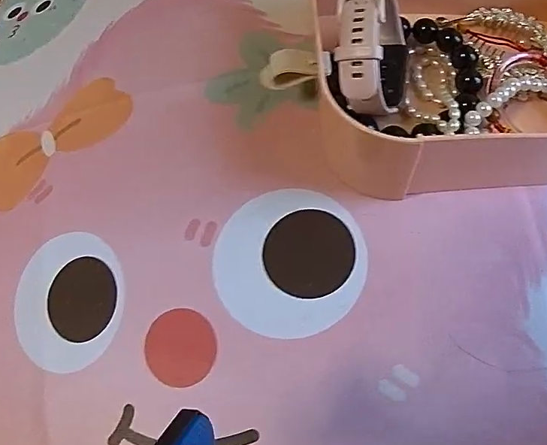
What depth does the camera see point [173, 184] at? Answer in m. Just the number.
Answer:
0.229
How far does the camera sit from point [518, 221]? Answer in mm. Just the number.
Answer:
200
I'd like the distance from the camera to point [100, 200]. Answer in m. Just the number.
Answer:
0.232
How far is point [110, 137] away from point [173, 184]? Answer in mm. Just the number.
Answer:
55
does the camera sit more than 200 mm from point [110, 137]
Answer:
Yep.
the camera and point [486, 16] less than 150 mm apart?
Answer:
Nope.
